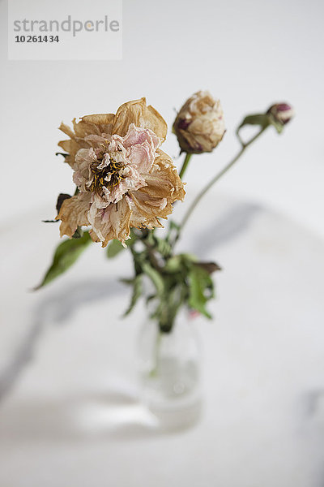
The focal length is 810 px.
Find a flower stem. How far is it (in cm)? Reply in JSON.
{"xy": [215, 181], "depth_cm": 63.2}
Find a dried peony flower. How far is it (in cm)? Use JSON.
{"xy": [118, 173], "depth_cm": 50.8}
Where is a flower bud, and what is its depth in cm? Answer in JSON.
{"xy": [199, 123], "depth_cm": 56.0}
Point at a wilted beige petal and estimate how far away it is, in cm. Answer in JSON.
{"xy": [156, 193], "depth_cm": 51.5}
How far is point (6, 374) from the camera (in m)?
0.883
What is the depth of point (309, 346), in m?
0.905
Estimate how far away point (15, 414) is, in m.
0.856
